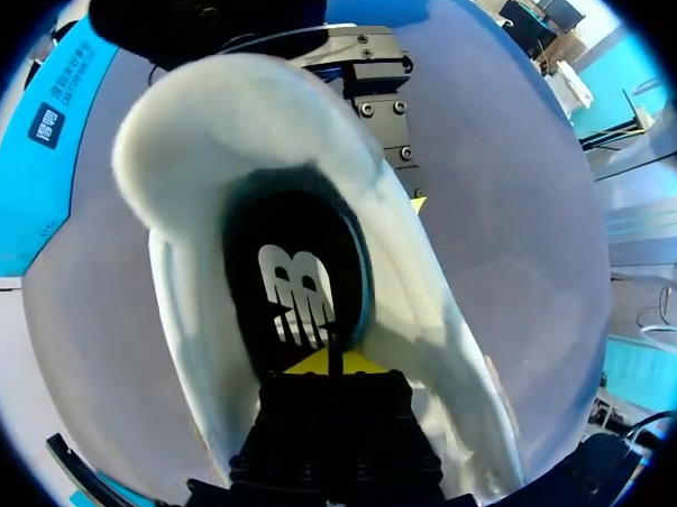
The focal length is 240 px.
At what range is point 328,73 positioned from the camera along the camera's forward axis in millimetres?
73

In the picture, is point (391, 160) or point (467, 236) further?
point (467, 236)

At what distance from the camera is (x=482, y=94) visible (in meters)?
0.16

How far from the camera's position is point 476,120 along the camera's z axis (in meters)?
0.15

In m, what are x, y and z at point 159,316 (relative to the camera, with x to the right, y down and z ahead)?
(-0.129, 0.045, 0.132)

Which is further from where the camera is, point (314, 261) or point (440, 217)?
point (440, 217)

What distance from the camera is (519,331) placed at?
14.5cm

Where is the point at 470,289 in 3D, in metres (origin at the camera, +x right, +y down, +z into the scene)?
(0.091, 0.025, 0.144)

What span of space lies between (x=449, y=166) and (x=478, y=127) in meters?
0.06

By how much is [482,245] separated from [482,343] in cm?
7.3

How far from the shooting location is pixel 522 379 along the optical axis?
143 mm

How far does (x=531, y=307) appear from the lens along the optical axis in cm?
14.7

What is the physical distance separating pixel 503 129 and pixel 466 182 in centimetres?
8.5

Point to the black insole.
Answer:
(300,275)

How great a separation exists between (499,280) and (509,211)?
0.06 metres

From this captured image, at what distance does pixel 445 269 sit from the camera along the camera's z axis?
0.474 feet

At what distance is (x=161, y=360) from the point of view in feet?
0.42

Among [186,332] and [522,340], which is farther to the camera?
[522,340]
